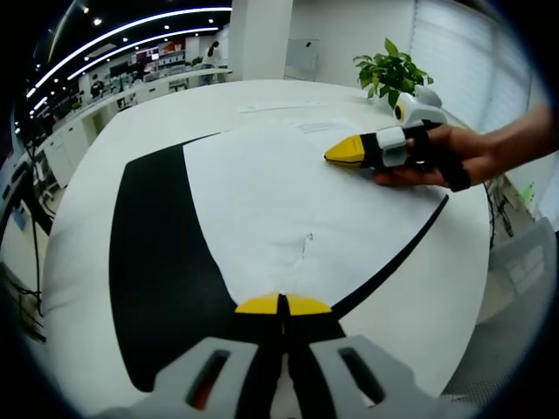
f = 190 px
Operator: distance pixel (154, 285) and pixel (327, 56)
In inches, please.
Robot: 134.4 inches
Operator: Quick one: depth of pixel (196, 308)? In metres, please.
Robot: 0.109 metres
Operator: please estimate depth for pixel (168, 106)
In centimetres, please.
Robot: 45.9 centimetres
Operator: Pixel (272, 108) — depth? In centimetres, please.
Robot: 42.3 centimetres
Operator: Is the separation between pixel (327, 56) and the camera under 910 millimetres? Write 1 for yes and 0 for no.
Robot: 0
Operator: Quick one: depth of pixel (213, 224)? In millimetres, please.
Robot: 160 millimetres
